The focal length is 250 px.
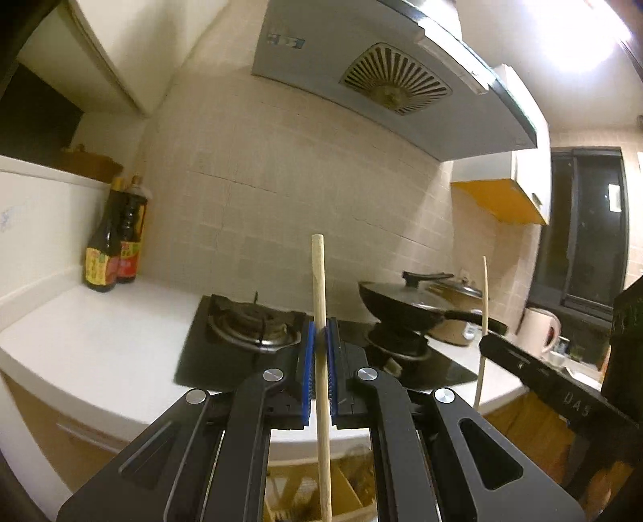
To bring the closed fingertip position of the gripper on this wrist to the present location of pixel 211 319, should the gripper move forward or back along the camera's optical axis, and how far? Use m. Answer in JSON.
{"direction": "forward", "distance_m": 0.361}

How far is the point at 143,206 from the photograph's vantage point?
1.733 ft

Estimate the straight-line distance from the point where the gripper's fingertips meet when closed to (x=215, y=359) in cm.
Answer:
31.6

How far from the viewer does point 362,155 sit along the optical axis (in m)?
0.836

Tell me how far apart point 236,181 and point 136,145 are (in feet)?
1.227

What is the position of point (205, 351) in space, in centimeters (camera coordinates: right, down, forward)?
(-20.0, 14.7, 37.5)

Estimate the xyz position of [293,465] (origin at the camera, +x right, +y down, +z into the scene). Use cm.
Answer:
(-2.6, 19.1, 18.0)

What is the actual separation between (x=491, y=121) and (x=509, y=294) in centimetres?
96.2

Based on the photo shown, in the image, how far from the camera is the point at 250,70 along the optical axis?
25.09 inches

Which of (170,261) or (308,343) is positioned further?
(170,261)

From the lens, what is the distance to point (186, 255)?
69.4 cm

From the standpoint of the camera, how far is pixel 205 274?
28.55 inches

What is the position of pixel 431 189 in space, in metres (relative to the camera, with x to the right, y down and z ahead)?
(0.480, -0.339, 0.969)

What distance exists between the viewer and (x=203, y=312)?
0.531 meters

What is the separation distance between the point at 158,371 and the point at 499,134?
1.050 m

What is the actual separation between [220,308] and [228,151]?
492 mm

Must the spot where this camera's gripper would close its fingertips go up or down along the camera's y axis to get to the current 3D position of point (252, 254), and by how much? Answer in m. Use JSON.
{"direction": "up", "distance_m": 0.074}

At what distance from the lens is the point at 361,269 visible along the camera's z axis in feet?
2.996

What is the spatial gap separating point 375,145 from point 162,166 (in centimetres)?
75.4

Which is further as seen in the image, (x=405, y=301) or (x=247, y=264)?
(x=247, y=264)

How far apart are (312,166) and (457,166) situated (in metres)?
0.707

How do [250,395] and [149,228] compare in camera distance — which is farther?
[149,228]

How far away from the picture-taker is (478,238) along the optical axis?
3.744 ft

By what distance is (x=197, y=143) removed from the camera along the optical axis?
640mm

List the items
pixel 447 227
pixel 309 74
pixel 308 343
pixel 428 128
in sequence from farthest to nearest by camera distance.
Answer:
pixel 447 227 > pixel 428 128 > pixel 309 74 > pixel 308 343

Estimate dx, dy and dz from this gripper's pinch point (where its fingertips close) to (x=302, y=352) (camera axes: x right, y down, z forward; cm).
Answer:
(-0.7, -0.1, -3.7)

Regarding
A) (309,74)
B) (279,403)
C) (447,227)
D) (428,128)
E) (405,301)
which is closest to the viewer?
(279,403)
